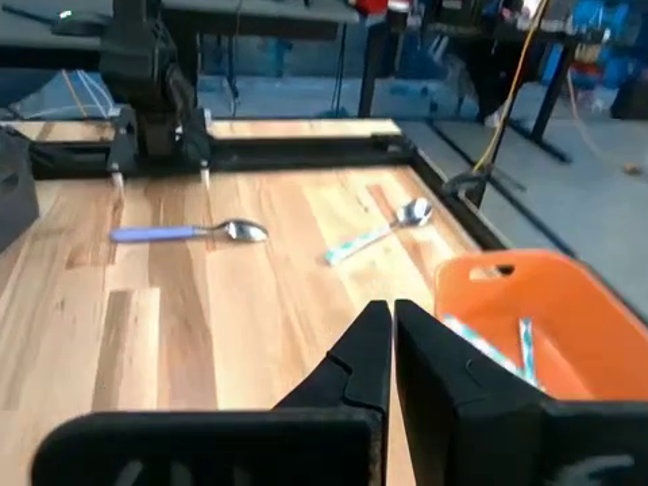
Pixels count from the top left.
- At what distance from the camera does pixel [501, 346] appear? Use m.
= 0.40
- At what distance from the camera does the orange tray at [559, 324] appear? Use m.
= 0.40
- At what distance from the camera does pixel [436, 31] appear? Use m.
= 2.11
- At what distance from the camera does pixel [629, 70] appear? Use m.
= 3.95
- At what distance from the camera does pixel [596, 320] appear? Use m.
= 0.36
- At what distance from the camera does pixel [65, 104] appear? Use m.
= 2.47
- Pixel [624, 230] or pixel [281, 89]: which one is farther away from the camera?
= pixel [281, 89]
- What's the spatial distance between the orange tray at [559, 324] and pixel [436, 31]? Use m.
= 2.07
